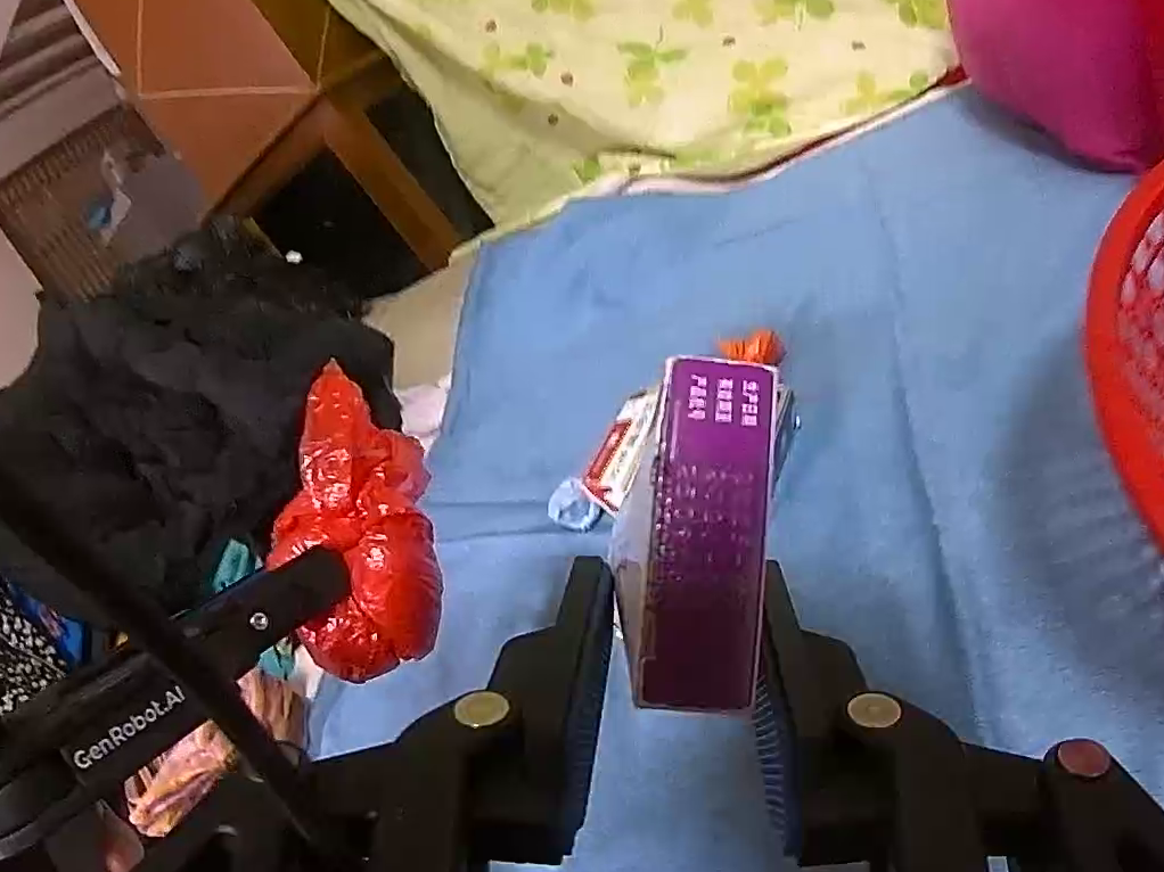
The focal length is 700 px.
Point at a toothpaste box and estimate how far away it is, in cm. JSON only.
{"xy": [697, 506], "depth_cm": 10.9}
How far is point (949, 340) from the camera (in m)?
0.417
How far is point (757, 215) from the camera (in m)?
0.743
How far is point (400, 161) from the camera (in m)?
1.111
